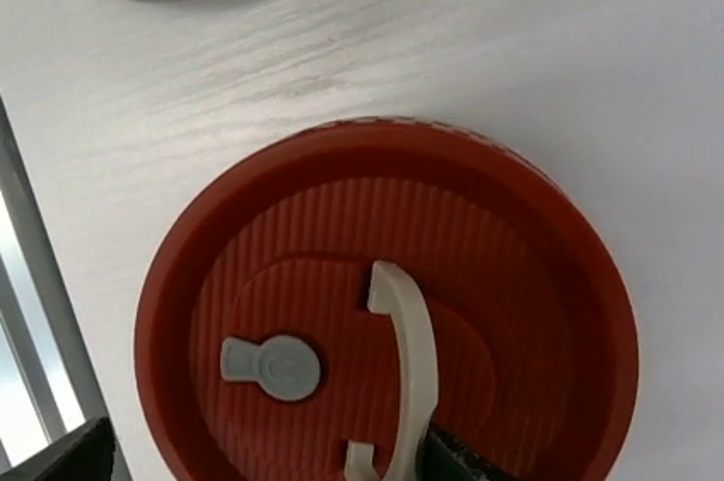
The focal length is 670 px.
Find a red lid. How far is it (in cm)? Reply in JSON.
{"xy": [270, 254], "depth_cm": 15.4}
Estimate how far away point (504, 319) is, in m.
0.148
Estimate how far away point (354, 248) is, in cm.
15.0
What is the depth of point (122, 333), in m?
0.234
